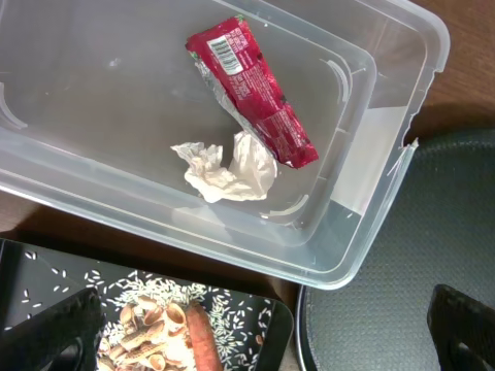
(1) From this view, does the red wrapper appear wider than 80mm? Write 1 for yes and 0 for no.
Solution: 0
(2) When the red wrapper is moved to the white tissue, is the motion up or down in the image?
Solution: Down
